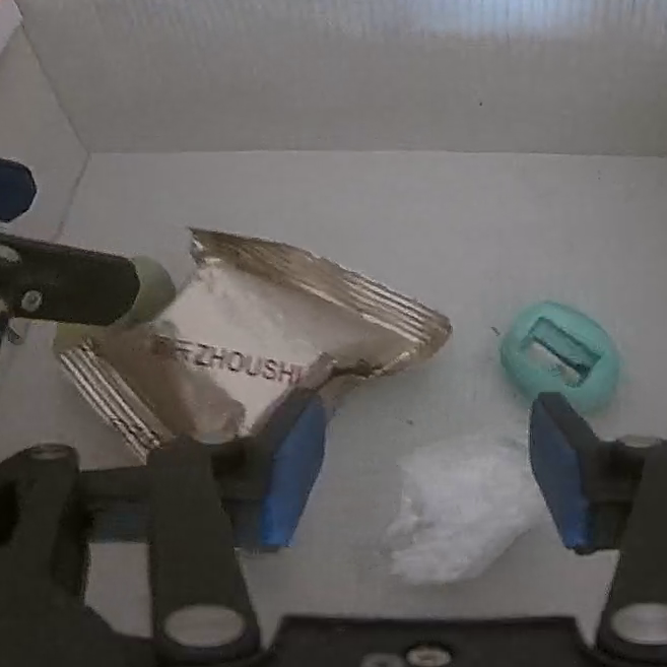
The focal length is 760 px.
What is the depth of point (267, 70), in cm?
27.9
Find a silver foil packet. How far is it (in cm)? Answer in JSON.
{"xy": [263, 320], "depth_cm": 22.0}
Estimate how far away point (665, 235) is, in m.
0.27
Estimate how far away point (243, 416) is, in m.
0.20
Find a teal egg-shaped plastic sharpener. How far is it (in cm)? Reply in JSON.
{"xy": [556, 347], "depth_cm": 23.2}
